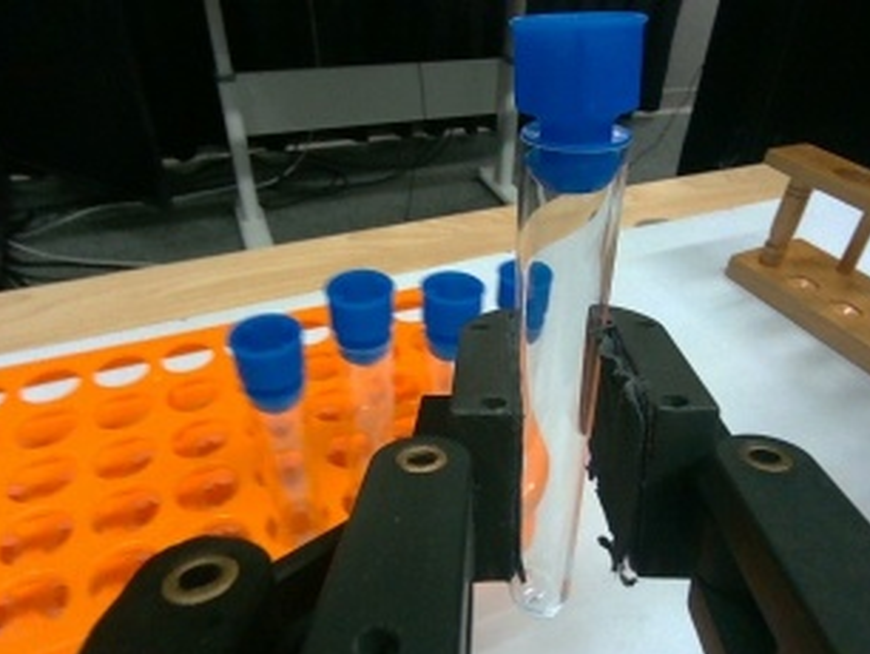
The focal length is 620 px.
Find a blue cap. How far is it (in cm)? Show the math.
Location: (265, 336)
Opposite edges: (262, 317), (275, 410)
Apparent size = √((275 - 262)² + (410 - 317)²) = 94 px
Actual size ≈ 2.2 cm
Depth = focal length × actual size / apparent size = 620 × 2.2 / 94 = 14.5 cm
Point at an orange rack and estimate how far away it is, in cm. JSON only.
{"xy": [81, 459], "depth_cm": 19.2}
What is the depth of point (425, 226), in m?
0.473
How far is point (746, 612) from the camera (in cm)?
6.9
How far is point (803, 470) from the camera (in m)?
0.069
